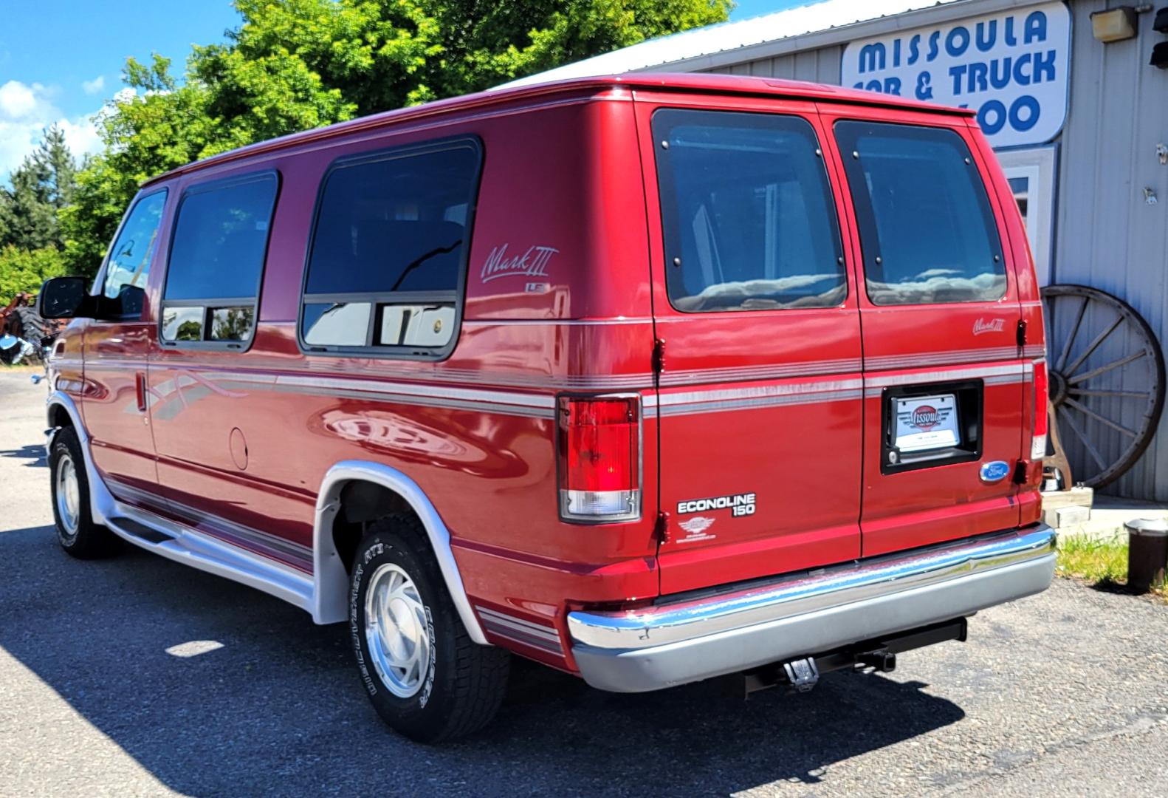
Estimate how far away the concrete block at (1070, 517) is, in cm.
731.6
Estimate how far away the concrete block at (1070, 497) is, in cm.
740.6
